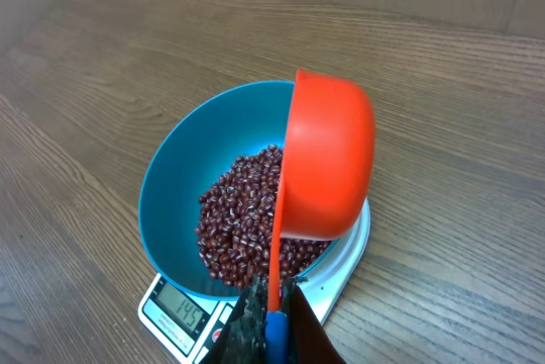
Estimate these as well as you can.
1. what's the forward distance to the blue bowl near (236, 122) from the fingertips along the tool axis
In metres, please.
0.211 m
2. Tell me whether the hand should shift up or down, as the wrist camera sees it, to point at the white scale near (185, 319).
down
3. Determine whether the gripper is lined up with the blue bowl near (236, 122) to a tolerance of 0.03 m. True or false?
false
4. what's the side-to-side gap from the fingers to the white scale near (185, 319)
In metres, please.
0.085 m left
